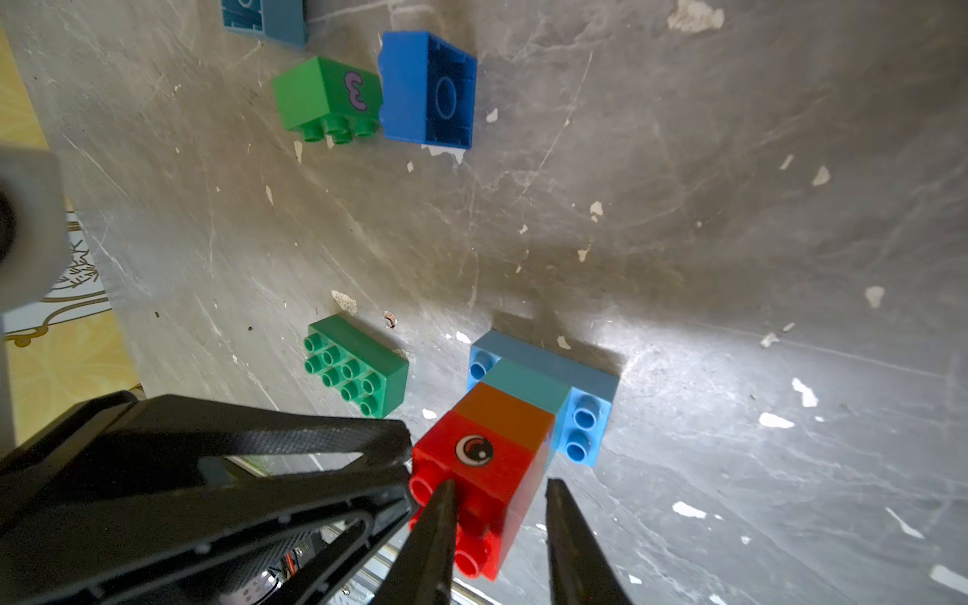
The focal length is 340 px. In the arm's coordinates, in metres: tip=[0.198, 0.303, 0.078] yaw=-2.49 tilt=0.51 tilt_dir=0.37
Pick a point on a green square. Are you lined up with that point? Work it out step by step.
Green square: pixel (327, 95)
Spot straight below the gripper: (496, 498)
Offset right in the image ≈ -0.100 m
Offset up in the image ≈ 0.109 m
Image right, in the arm's axes = (cos(yaw), sin(yaw)) = (cos(-2.49), sin(-2.49)) = (-0.795, -0.606)
Image up, in the arm's axes = (-sin(yaw), cos(yaw)) = (0.606, -0.795)
Move = offset right · image right + offset up · image up = -0.100 · (-0.795, -0.606) + 0.109 · (0.606, -0.795) = (0.146, -0.026) m
New position = tip + move = (0.198, 0.303) + (0.146, -0.026) = (0.344, 0.277) m
Distance to move = √(0.146² + (-0.026)²) = 0.148 m
Lined up (within 0.02 m)? 0.148 ≥ 0.02, so no
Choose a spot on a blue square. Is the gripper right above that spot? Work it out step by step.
Blue square: pixel (428, 72)
Spot straight below the gripper: (496, 498)
Offset right in the image ≈ -0.050 m
Offset up in the image ≈ 0.111 m
Image right, in the arm's axes = (cos(yaw), sin(yaw)) = (cos(-2.49), sin(-2.49)) = (-0.795, -0.606)
Image up, in the arm's axes = (-sin(yaw), cos(yaw)) = (0.606, -0.795)
Move = offset right · image right + offset up · image up = -0.050 · (-0.795, -0.606) + 0.111 · (0.606, -0.795) = (0.107, -0.058) m
New position = tip + move = (0.198, 0.303) + (0.107, -0.058) = (0.305, 0.245) m
Distance to move = √(0.107² + (-0.058)²) = 0.122 m
Lined up (within 0.02 m)? 0.122 ≥ 0.02, so no
